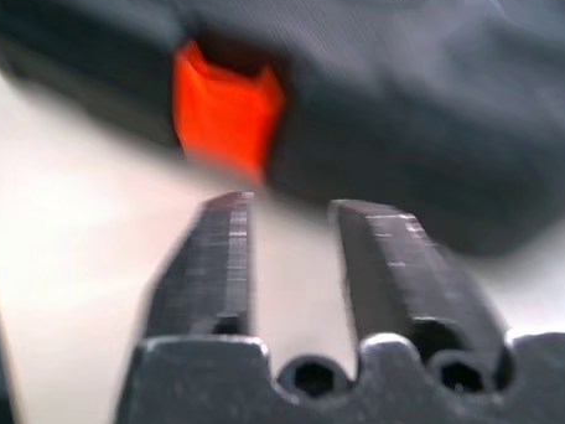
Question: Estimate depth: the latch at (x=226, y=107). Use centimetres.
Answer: Its depth is about 14.4 cm.

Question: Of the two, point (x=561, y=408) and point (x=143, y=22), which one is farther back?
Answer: I'd go with point (x=143, y=22).

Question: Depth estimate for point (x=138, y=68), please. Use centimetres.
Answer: Somewhere near 14.4 cm.

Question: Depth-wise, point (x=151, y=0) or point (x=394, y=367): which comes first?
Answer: Point (x=394, y=367) is closer to the camera.

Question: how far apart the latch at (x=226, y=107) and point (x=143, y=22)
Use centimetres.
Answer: They're about 3.3 cm apart.

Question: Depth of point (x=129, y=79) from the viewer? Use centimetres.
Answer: 14.8 cm or so.

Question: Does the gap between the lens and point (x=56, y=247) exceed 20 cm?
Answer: No

